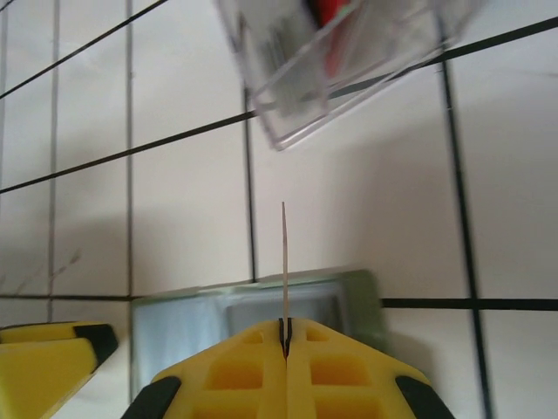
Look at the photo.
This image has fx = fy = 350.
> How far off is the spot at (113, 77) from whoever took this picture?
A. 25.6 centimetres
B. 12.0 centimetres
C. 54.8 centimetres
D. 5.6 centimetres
A. 25.6 centimetres
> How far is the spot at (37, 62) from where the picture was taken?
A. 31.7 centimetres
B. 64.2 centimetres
A. 31.7 centimetres
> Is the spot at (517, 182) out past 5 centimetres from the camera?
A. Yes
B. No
A. Yes
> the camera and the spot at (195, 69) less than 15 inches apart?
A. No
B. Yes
B. Yes
